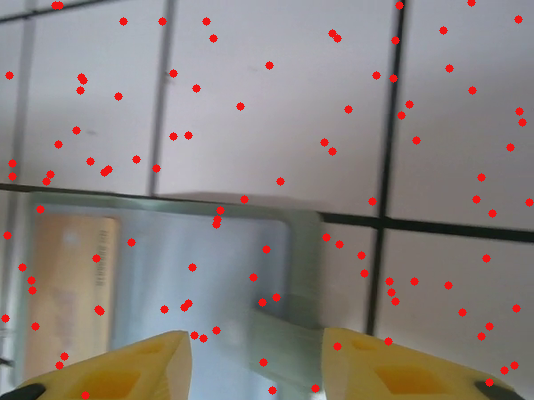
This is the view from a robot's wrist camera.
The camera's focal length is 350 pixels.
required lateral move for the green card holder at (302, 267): right
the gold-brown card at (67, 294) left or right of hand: left
